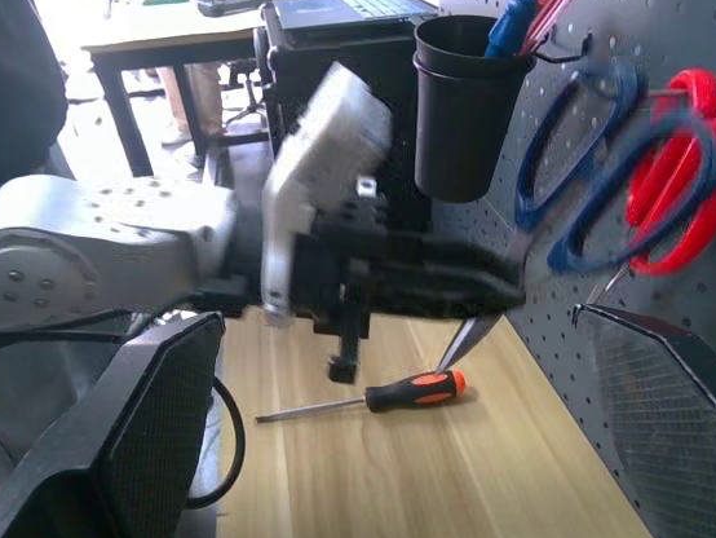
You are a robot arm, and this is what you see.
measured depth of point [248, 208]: 0.249 m
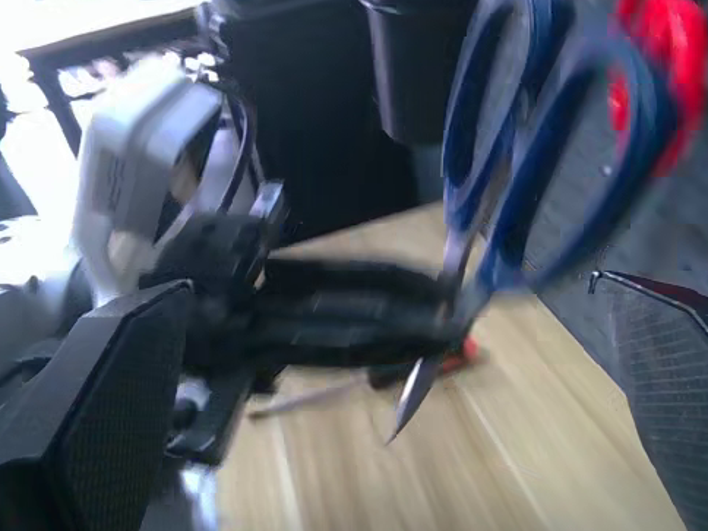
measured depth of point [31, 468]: 0.057 m
